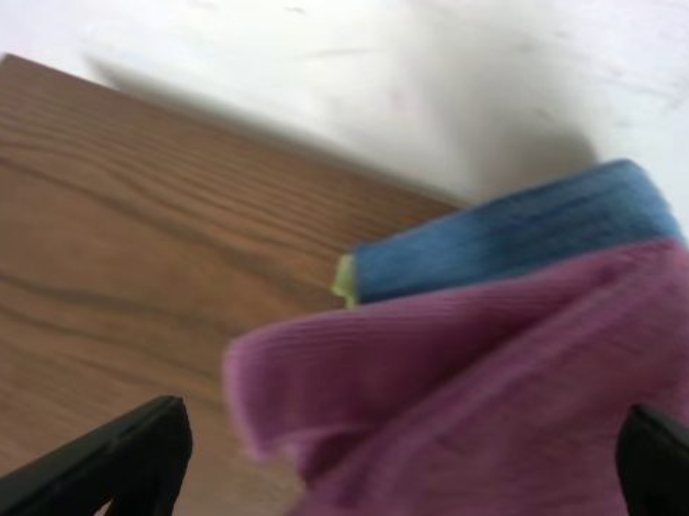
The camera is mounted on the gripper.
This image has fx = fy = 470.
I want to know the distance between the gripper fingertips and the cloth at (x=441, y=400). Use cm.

~4.3 cm

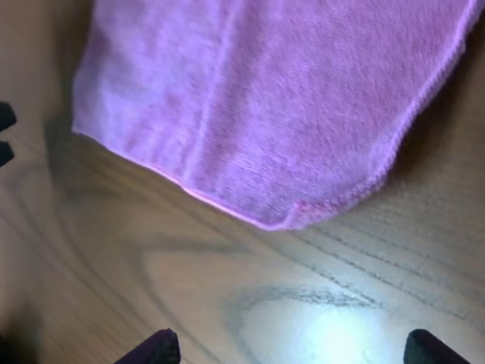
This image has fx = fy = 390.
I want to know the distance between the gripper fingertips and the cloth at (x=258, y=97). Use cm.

~16.7 cm

